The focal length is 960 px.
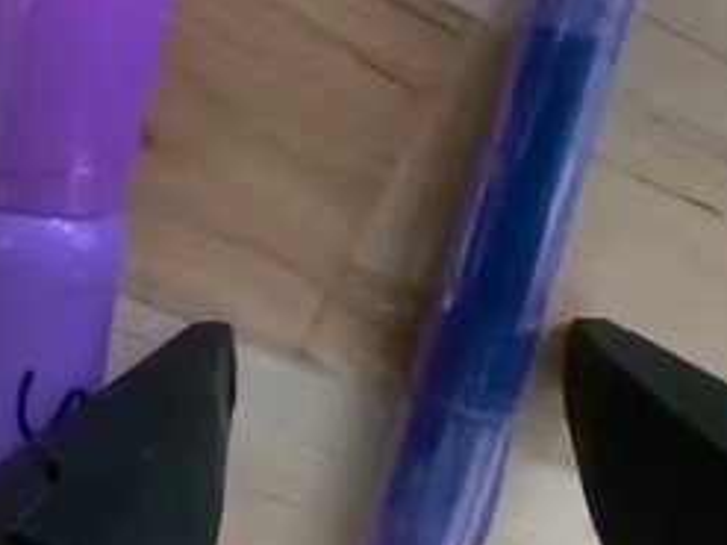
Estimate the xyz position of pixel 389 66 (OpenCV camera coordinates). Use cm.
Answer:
(0.3, -2.0, 9.3)

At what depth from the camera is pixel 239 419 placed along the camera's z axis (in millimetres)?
107

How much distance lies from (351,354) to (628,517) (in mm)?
32

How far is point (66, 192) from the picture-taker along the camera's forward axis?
0.083 metres

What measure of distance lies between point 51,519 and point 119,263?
0.111 feet

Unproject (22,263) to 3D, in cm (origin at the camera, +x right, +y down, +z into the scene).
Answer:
(-3.1, -0.1, 8.4)

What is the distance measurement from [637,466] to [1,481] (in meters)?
0.055

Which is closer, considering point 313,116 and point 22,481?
point 22,481

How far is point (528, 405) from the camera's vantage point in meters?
0.111

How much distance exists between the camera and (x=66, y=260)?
0.086m

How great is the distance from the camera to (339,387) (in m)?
0.107

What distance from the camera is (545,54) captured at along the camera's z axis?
90 millimetres

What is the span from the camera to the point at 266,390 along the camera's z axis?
4.18 inches

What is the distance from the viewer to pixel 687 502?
0.266ft

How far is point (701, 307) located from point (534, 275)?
2.3cm

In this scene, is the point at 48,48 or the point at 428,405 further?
the point at 428,405

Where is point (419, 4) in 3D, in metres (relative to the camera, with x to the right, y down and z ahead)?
(0.005, -0.026, 0.091)

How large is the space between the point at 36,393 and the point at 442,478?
0.043 m

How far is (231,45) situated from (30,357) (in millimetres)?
35

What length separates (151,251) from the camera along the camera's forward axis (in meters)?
0.098
